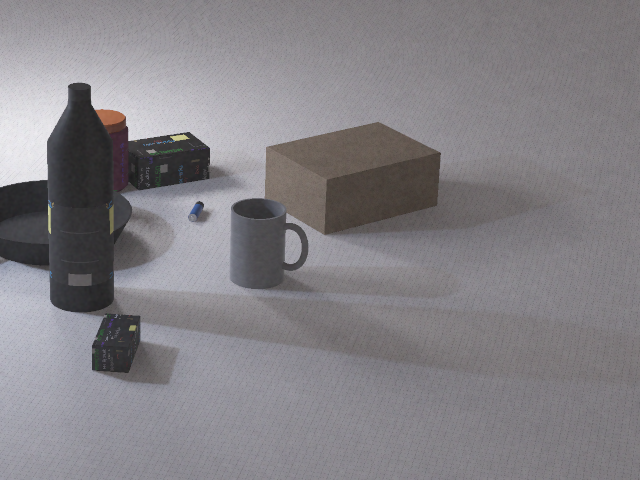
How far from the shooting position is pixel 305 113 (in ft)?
10.787

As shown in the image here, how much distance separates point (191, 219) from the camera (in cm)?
282.8

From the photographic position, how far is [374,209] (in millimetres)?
2847

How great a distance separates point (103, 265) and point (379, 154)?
0.548 m

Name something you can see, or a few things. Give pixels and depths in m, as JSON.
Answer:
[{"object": "bottle", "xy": [80, 207], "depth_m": 2.469}]

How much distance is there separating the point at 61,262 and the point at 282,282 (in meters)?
0.328

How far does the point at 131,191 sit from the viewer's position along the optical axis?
9.612 feet

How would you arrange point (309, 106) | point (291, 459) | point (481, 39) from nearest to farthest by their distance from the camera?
point (291, 459) → point (309, 106) → point (481, 39)

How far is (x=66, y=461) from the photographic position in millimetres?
2175

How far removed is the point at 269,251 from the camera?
2603 mm

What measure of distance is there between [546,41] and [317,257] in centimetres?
117.8

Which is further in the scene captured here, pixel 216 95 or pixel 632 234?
pixel 216 95

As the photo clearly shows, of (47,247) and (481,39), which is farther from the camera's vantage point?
(481,39)

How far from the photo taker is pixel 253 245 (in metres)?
2.595

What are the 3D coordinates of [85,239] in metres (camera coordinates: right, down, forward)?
(-0.315, -0.001, 2.489)

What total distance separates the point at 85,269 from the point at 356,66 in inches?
45.69

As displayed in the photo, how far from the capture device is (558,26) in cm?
382.4

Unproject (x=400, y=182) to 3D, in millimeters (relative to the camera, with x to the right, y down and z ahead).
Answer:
(124, -89, 2860)
